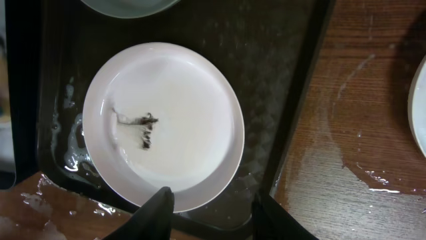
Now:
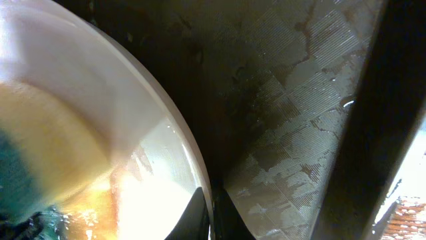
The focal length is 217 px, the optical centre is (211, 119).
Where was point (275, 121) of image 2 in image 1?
[263, 96]
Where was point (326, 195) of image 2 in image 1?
[278, 127]
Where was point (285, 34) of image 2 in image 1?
[269, 67]
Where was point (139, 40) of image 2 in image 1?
[218, 60]
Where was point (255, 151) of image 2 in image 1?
[255, 108]
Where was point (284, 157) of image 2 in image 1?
[265, 110]
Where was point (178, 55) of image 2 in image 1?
[232, 68]
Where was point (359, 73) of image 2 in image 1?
[290, 82]
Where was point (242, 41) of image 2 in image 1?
[256, 67]
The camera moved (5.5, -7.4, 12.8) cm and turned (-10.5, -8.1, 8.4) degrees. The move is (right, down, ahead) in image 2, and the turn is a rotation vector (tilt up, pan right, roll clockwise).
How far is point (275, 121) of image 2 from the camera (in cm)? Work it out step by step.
Same point in image 1: (263, 96)
Lens distortion: small
With the camera's turn undone = (263, 96) rotated by (10.5, 8.1, -8.4) degrees = (292, 42)
Shift in y = 42 - 121 = -79 px
Pixels from centre = 42 - 119 = -77 px
Depth = (focal length * move down - pixels from centre * move ahead) / shift = (217 * (-7.4) - (-77) * 12.8) / (-79) = (-1605.8 - (-985.6)) / (-79) = -620.2 / (-79) = 7.9 cm
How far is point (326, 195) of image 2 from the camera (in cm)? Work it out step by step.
Same point in image 1: (278, 127)
Lens distortion: small
With the camera's turn undone = (278, 127) rotated by (10.5, 8.1, -8.4) degrees = (312, 73)
Shift in y = 73 - 195 = -122 px
Pixels from centre = 73 - 119 = -46 px
Depth = (focal length * move down - pixels from centre * move ahead) / shift = (217 * (-7.4) - (-46) * 12.8) / (-122) = (-1605.8 - (-588.8)) / (-122) = -1017 / (-122) = 8.3 cm
